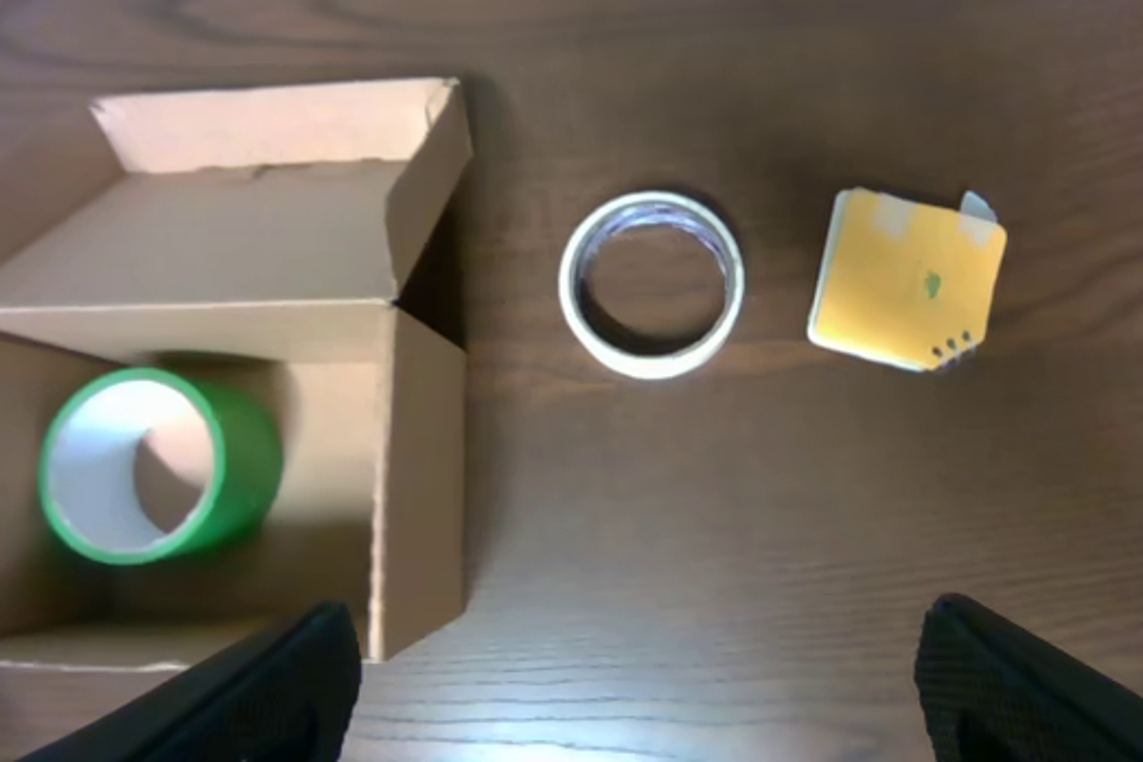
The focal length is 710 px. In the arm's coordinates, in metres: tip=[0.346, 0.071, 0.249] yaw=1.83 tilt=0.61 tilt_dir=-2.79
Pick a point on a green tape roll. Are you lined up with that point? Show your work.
Green tape roll: at (136, 397)
Going straight down, the gripper lands at: (670, 554)
Error right in the picture ≈ -0.255 m
Error up in the picture ≈ 0.074 m
Picture right, in the arm's axes = (cos(yaw), sin(yaw)) = (cos(1.83), sin(1.83)) = (-0.256, 0.967)
Picture up, in the arm's axes = (-sin(yaw), cos(yaw)) = (-0.967, -0.256)
Move = error right · picture right + error up · picture up = -0.255 · (-0.256, 0.967) + 0.074 · (-0.967, -0.256) = (-0.006, -0.266) m
New position = tip + move = (0.346, 0.071) + (-0.006, -0.266) = (0.340, -0.195) m
Distance to move = √((-0.006)² + (-0.266)²) = 0.266 m
Lined up (within 0.02 m)? 0.266 ≥ 0.02, so no
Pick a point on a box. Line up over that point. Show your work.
Box: at (193, 237)
Going straight down, the gripper lands at: (670, 554)
Error right in the picture ≈ -0.216 m
Error up in the picture ≈ 0.143 m
Picture right, in the arm's axes = (cos(yaw), sin(yaw)) = (cos(1.83), sin(1.83)) = (-0.256, 0.967)
Picture up, in the arm's axes = (-sin(yaw), cos(yaw)) = (-0.967, -0.256)
Move = error right · picture right + error up · picture up = -0.216 · (-0.256, 0.967) + 0.143 · (-0.967, -0.256) = (-0.083, -0.245) m
New position = tip + move = (0.346, 0.071) + (-0.083, -0.245) = (0.263, -0.174) m
Distance to move = √((-0.083)² + (-0.245)²) = 0.259 m
Already lined up (within 0.02 m)? 0.259 ≥ 0.02, so no
